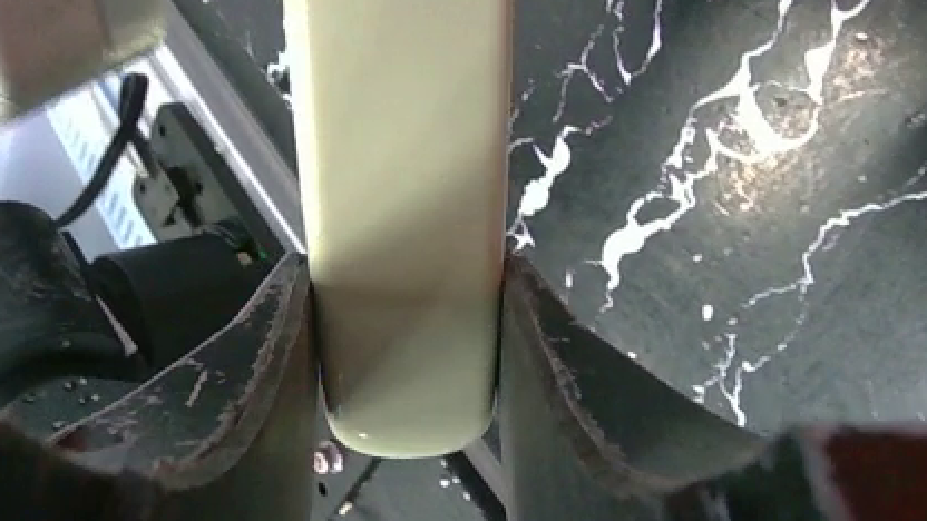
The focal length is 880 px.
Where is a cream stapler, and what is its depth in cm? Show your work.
Location: (391, 21)
Edges: (286, 42), (511, 36)
Apparent size = √((511 - 286)² + (42 - 36)²) = 225 px
Actual size ≈ 3.0 cm
Depth = focal length · actual size / apparent size = 880 · 3.0 / 225 = 11.7 cm
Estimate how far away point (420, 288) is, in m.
0.127
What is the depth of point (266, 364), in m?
0.095
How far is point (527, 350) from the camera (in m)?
0.109
